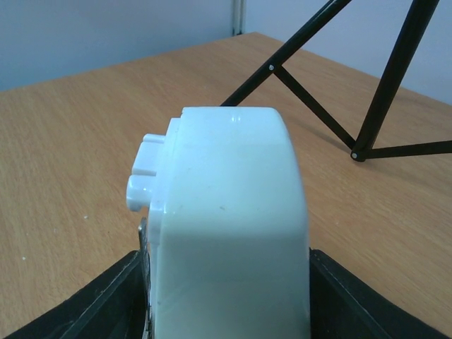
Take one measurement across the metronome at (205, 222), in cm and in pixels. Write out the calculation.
Real size ≈ 3.7 cm
Endpoints: (147, 224), (307, 221)
Size in pixels = √((307 − 147)² + (224 − 221)²) = 160 px
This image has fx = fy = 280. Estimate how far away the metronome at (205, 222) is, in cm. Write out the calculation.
Depth = focal length × real size ÷ size in pixels = 280 × 3.7 ÷ 160 = 6.5 cm
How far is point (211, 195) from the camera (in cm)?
6.5
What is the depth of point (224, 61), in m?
0.59
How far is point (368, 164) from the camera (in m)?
0.35
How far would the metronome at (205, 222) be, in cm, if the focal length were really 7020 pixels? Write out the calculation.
Depth = focal length × real size ÷ size in pixels = 7020 × 3.7 ÷ 160 = 162.3 cm
